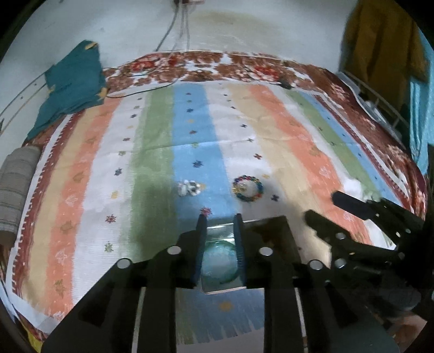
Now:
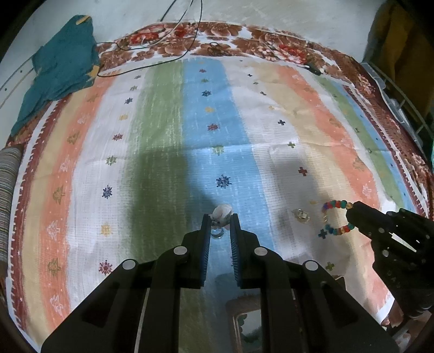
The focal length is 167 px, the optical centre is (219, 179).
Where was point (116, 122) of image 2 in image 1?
[124, 130]
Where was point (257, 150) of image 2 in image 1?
[222, 144]
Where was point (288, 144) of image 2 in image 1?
[247, 139]
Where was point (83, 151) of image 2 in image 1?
[100, 148]
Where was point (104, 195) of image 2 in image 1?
[115, 174]
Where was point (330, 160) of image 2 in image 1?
[285, 149]
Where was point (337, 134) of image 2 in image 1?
[295, 131]
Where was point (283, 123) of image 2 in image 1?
[245, 126]
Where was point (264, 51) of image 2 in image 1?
[241, 73]
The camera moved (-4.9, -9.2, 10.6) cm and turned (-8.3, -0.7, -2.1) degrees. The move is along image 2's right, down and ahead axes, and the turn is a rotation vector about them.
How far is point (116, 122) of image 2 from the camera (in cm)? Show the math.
Match in image 1: (124, 130)
Lens distortion: too large to triangulate
Estimated depth: about 28.6 cm
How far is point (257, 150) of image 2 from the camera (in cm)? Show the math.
Match in image 1: (222, 144)
Lens distortion: small
Corrected for the turn = (222, 144) rotated by (8.3, 0.7, 2.1) degrees = (226, 118)
Shift in y = 118 - 150 = -32 px
Pixels from centre = 118 - 179 = -61 px
Depth = (focal length * move down - pixels from centre * move ahead) / shift = (167 * (-9.2) - (-61) * 10.6) / (-32) = (-1536.4 - (-646.6)) / (-32) = -889.8 / (-32) = 27.8 cm
